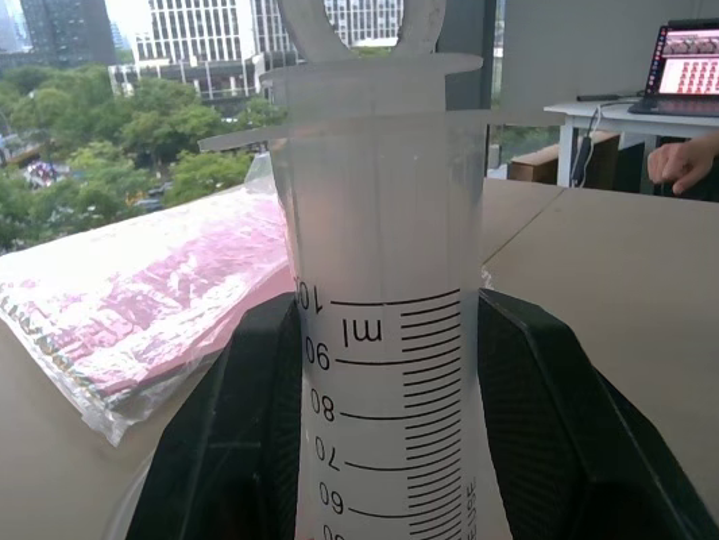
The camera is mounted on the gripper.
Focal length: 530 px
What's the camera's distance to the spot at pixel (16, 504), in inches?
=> 8.0 in
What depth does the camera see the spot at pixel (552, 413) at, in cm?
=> 6.5 cm
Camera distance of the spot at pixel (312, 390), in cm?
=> 9.7 cm
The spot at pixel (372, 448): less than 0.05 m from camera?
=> No
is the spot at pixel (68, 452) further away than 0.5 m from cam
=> No
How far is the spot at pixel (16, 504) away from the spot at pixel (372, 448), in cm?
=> 19.1 cm
